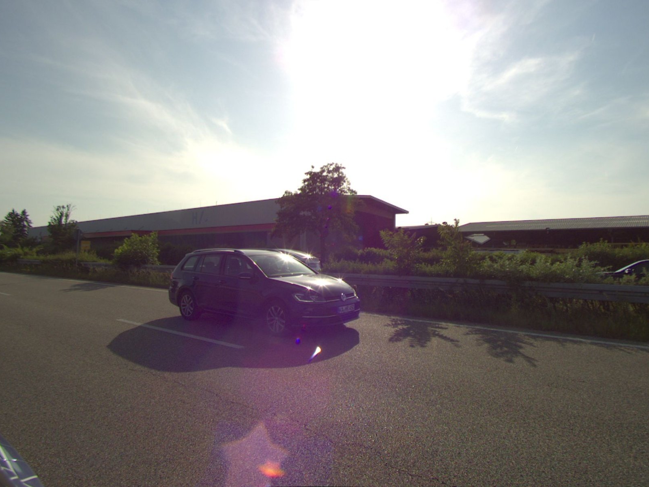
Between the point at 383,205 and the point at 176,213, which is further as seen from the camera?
the point at 176,213

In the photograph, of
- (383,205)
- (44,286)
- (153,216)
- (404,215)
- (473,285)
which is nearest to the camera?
(473,285)

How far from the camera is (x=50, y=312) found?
9814 mm

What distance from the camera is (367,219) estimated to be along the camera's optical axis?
76695mm

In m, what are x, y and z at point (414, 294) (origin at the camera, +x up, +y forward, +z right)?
(-1.26, 10.30, 2.28)

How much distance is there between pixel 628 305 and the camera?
7.51 meters

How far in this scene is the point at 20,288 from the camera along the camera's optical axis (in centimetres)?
1640

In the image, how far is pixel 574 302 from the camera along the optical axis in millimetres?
7894

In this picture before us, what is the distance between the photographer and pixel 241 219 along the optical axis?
61.3 m

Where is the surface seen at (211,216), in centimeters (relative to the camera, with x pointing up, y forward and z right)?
(425, 6614, -1851)

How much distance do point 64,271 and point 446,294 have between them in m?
22.8

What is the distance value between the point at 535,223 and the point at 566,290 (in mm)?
64076

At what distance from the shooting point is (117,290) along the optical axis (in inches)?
589

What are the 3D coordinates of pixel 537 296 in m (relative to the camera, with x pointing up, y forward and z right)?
(-1.04, 8.37, 4.36)

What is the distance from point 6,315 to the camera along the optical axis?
30.9 feet

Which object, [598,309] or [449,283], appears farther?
[449,283]

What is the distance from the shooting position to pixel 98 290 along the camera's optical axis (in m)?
15.2

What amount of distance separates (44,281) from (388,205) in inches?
2074

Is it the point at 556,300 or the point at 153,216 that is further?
the point at 153,216

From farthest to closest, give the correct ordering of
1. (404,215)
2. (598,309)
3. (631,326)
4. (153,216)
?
1. (153,216)
2. (404,215)
3. (598,309)
4. (631,326)

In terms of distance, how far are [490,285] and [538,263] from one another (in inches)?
43.4

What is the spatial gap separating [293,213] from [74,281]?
21.6 metres

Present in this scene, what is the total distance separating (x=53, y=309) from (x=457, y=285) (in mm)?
10291
